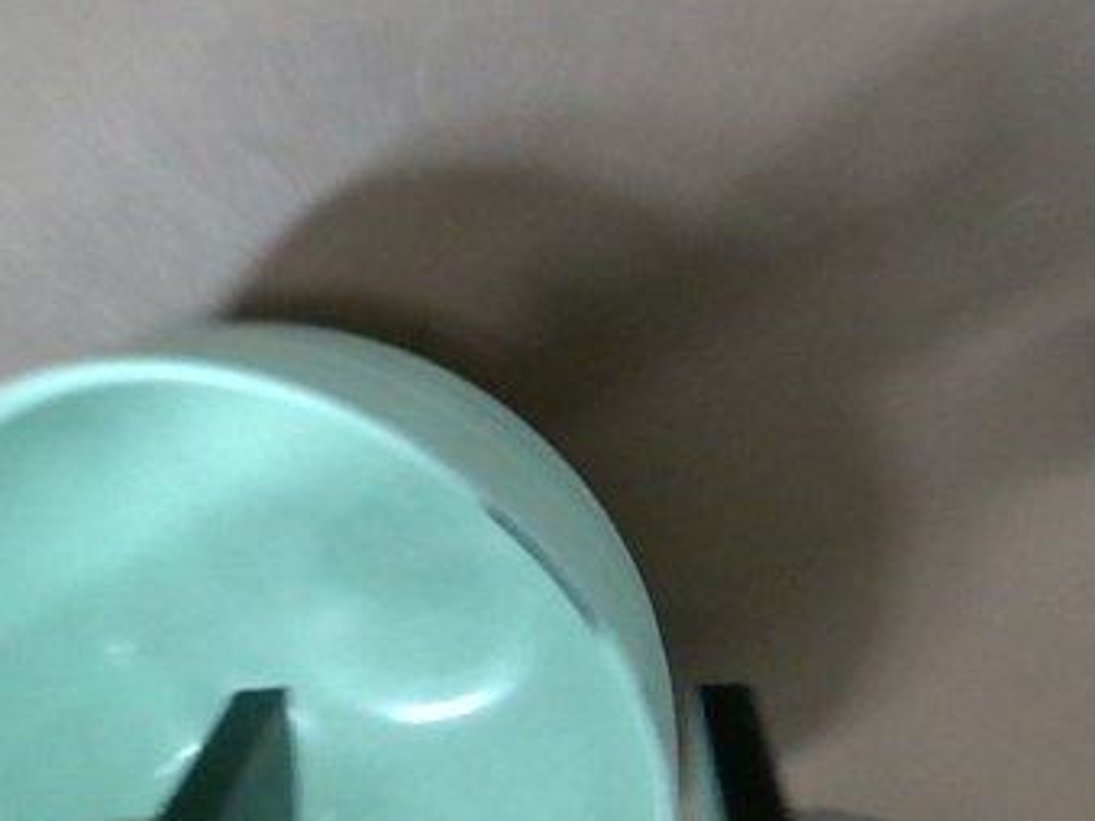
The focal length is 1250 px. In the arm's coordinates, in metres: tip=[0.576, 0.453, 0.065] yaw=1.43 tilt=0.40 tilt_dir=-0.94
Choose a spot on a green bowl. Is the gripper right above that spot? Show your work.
Green bowl: at (134, 538)
Going straight down, the gripper lands at: (613, 491)
Offset right in the image ≈ -0.076 m
Offset up in the image ≈ -0.003 m
Image right, in the arm's axes = (cos(yaw), sin(yaw)) = (cos(1.43), sin(1.43)) = (0.140, 0.990)
Image up, in the arm's axes = (-sin(yaw), cos(yaw)) = (-0.990, 0.140)
Move = offset right × image right + offset up × image up = -0.076 × (0.140, 0.990) + (-0.003) × (-0.990, 0.140) = (-0.008, -0.076) m
Target = tip + move = (0.576, 0.453) + (-0.008, -0.076) = (0.568, 0.377) m
Distance to move = √((-0.008)² + (-0.076)²) = 0.076 m
Lined up (within 0.02 m)? 0.076 ≥ 0.02, so no
